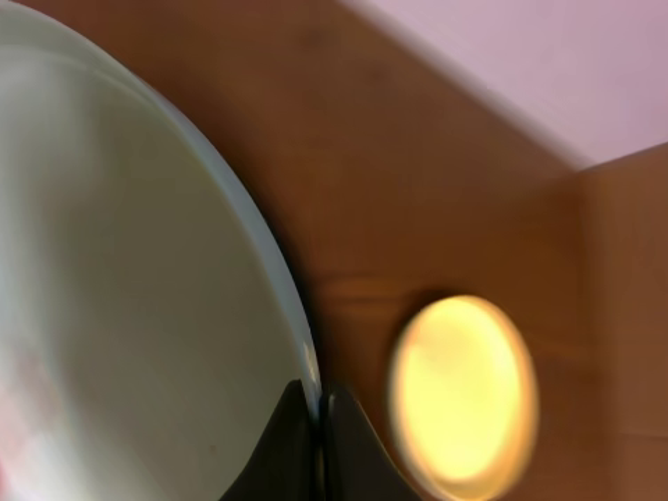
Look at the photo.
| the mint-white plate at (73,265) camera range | 12.5 centimeters. |
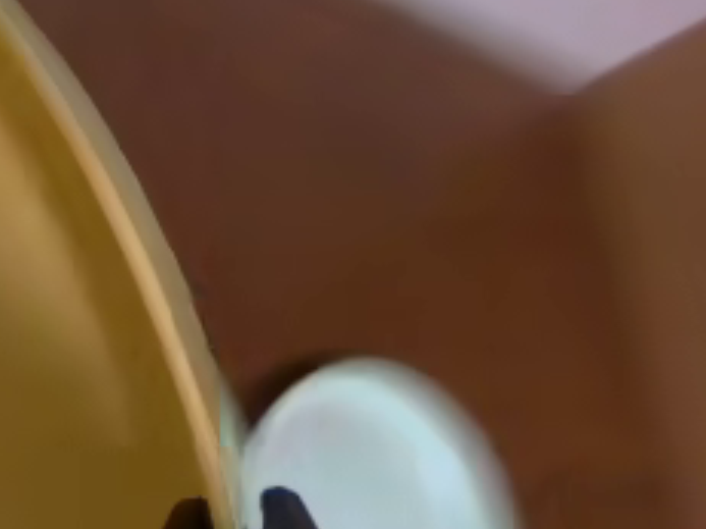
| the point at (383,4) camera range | 72.8 centimeters. |
